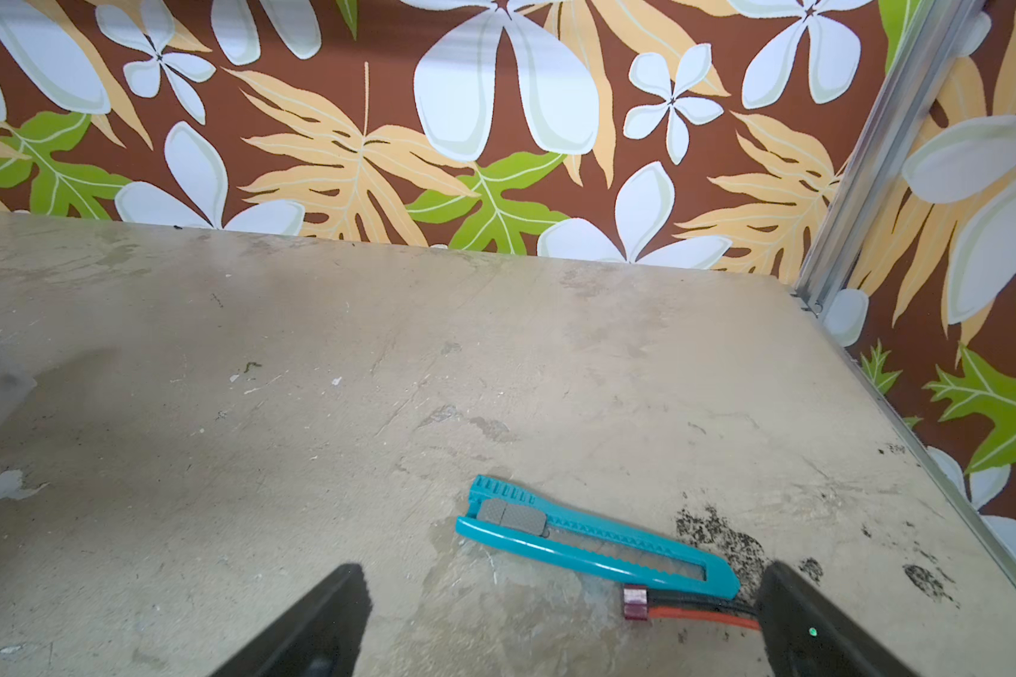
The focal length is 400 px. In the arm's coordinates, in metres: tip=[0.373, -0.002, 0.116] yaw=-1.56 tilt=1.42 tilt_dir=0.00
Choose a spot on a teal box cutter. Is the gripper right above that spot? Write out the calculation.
Teal box cutter: at (508, 519)
Where the gripper would land: below the picture
Error right in the picture ≈ -0.022 m
Error up in the picture ≈ 0.075 m
Picture right, in the arm's axes = (cos(yaw), sin(yaw)) = (cos(-1.56), sin(-1.56)) = (0.011, -1.000)
Picture up, in the arm's axes = (-sin(yaw), cos(yaw)) = (1.000, 0.011)
Move = error right · picture right + error up · picture up = -0.022 · (0.011, -1.000) + 0.075 · (1.000, 0.011) = (0.075, 0.023) m
Goal = tip + move = (0.373, -0.002) + (0.075, 0.023) = (0.448, 0.021) m
Length of the move = √(0.075² + 0.023²) = 0.078 m
Lined up (within 0.02 m)? 0.078 ≥ 0.02, so no
